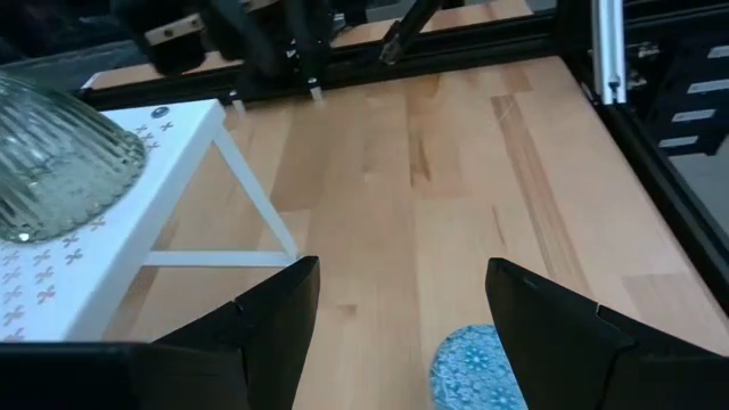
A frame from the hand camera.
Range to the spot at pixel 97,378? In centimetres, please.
3.6 cm

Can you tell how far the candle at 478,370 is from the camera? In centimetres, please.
19.5 cm

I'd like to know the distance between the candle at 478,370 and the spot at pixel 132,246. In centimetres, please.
17.6 cm

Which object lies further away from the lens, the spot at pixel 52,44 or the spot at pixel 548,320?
The spot at pixel 52,44

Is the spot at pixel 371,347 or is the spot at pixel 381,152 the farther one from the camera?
The spot at pixel 381,152

